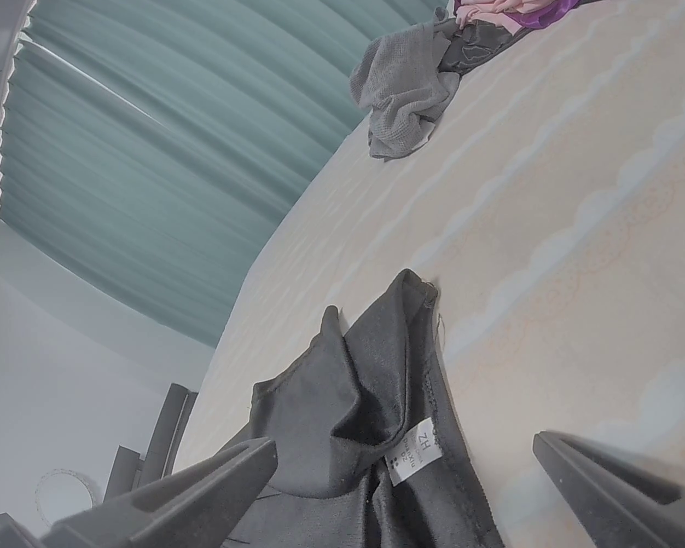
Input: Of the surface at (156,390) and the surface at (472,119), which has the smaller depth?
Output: the surface at (472,119)
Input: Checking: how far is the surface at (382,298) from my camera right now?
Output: 167 millimeters
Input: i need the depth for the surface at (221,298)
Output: 2215 millimeters
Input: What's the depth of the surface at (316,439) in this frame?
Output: 157 millimeters
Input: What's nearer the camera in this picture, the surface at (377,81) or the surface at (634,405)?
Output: the surface at (634,405)
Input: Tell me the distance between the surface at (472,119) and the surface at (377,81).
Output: 154 millimeters
